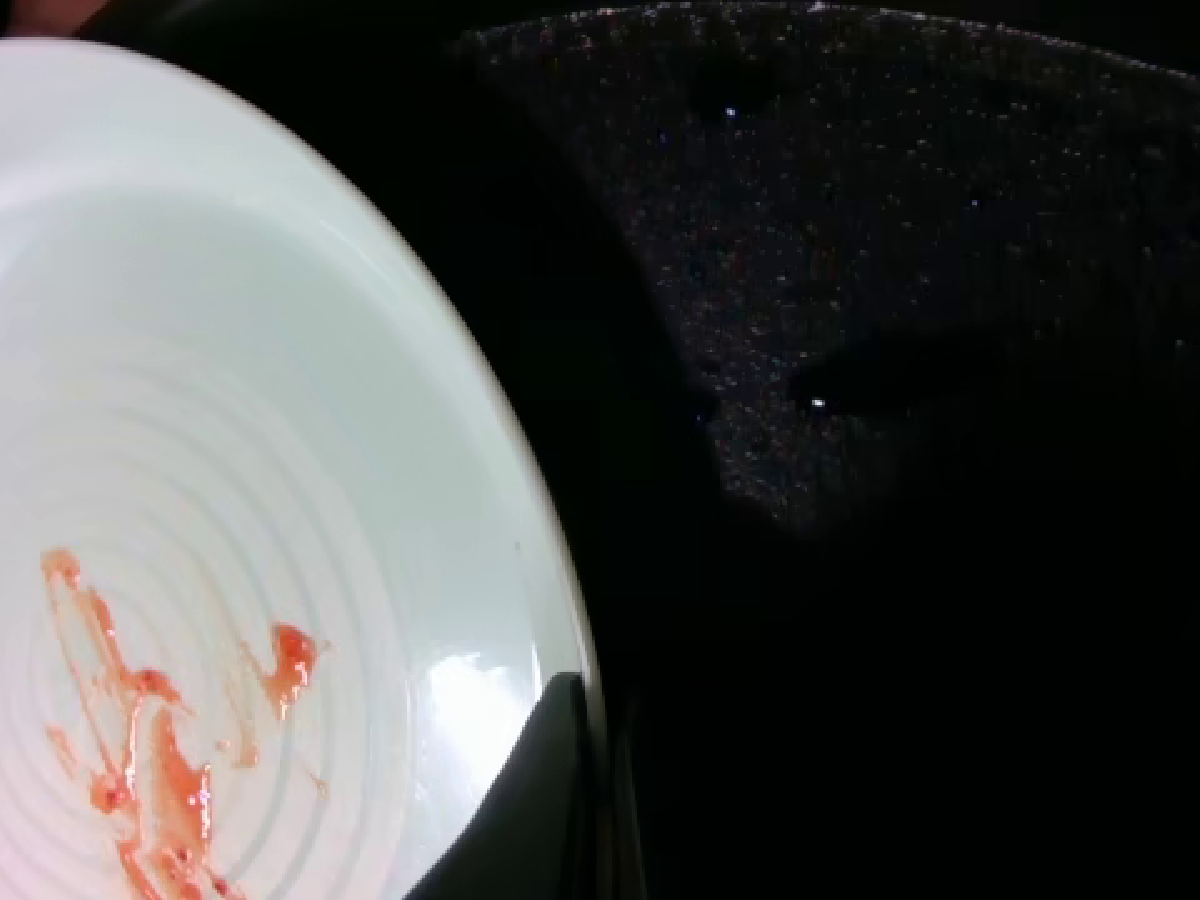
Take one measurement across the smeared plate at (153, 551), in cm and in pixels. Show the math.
Actual span ≈ 9.4 cm
Edges: (198, 78), (198, 768)
Apparent span = 768 - 78 = 690 px
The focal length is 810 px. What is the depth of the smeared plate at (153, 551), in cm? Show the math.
Distance from the camera = focal length * actual span / apparent span = 810 * 9.4 / 690 = 11.0 cm
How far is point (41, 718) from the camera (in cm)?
12.5
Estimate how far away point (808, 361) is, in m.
0.091
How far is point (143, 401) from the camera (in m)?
0.113
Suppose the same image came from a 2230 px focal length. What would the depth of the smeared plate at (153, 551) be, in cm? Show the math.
Distance from the camera = focal length * actual span / apparent span = 2230 * 9.4 / 690 = 30.4 cm
